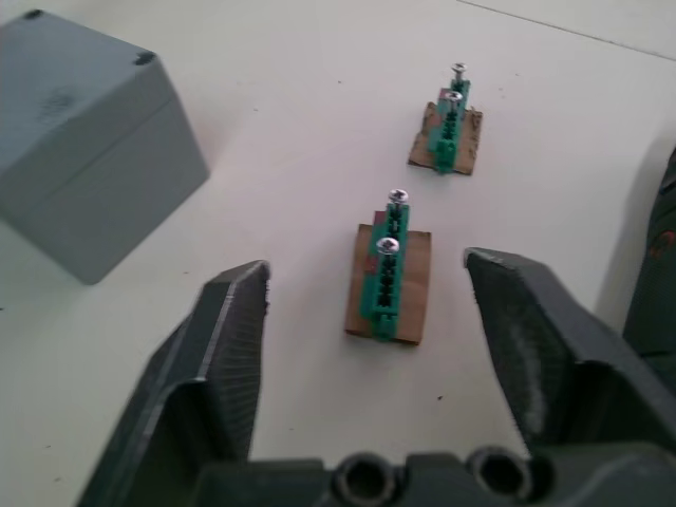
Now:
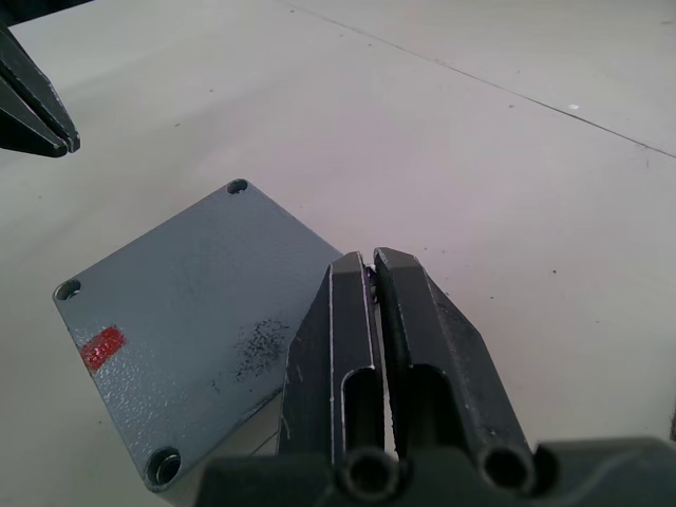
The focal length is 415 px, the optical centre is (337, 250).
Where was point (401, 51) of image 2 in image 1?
out of view
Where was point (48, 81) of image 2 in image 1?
out of view
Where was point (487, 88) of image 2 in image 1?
out of view
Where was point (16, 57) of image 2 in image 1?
out of view
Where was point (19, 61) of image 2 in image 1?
out of view
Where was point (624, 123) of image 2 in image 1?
out of view
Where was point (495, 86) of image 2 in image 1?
out of view
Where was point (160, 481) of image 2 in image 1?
on the gripper
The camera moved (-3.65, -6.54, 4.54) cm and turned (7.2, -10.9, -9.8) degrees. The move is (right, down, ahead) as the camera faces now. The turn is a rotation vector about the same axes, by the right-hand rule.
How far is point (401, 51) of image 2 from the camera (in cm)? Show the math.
In image 1: out of view, so can't triangulate
Depth ~ 32.5 cm
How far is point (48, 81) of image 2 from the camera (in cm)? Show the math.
In image 1: out of view, so can't triangulate
Depth ~ 12.2 cm
